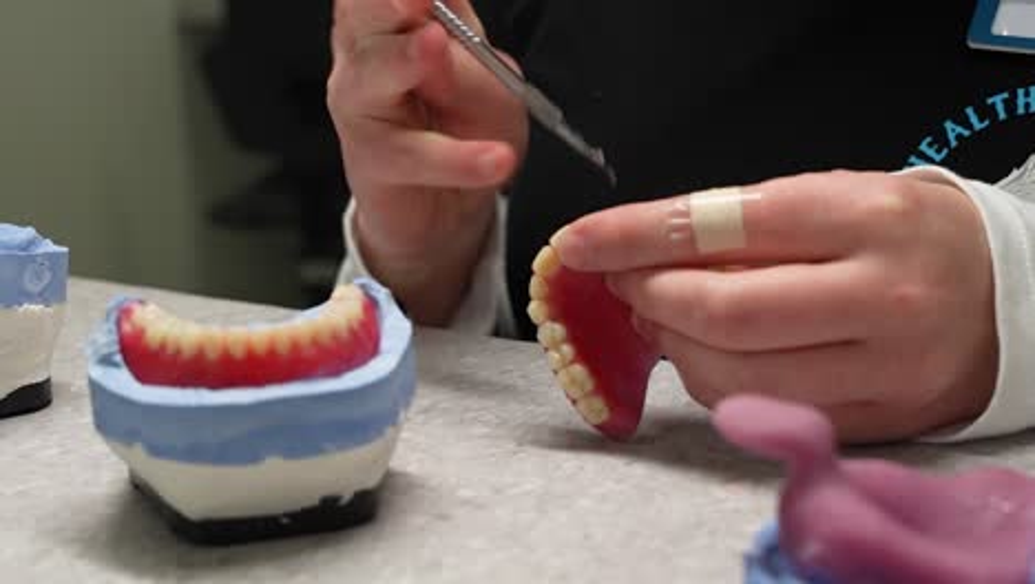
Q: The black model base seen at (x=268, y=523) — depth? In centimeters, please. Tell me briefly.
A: Somewhere near 45.6 cm.
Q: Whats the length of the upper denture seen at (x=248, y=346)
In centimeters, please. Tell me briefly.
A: Somewhere around 6.0 cm.
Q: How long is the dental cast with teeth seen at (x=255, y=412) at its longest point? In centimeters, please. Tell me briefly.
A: I'd say 7.3 cm.
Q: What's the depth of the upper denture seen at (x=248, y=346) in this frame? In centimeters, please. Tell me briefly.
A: About 44.4 cm from the camera.
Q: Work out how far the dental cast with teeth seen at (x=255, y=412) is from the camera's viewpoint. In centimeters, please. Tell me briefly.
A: Roughly 43.6 cm from the viewpoint.
